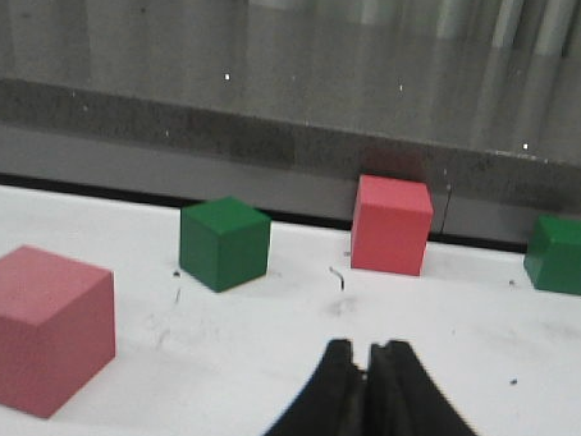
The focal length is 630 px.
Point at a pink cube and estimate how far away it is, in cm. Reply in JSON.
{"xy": [40, 338], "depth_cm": 31.1}
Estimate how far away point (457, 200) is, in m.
0.578
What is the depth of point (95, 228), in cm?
51.7
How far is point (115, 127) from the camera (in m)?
0.540
